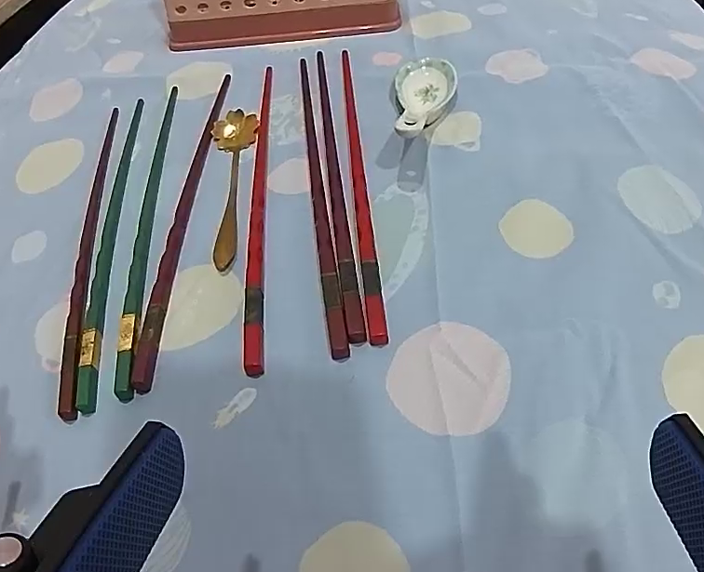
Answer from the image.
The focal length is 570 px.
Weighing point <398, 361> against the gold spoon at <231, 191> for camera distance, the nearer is point <398, 361>.
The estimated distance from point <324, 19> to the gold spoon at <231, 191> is 19 cm.
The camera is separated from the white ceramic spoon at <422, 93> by 33 cm.
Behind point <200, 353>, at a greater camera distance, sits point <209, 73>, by 15 cm.
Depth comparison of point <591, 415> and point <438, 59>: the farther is point <438, 59>.
